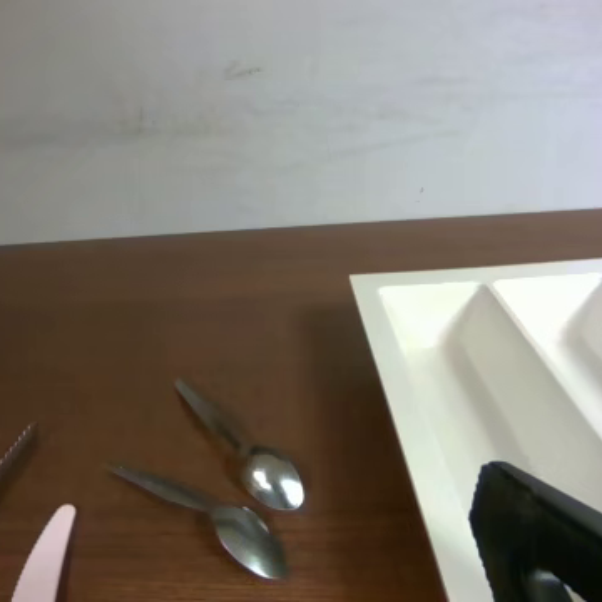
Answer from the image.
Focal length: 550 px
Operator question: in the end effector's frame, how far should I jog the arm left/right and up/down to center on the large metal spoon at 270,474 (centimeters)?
3 right and 14 down
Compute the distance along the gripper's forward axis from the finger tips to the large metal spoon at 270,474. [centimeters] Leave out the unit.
15
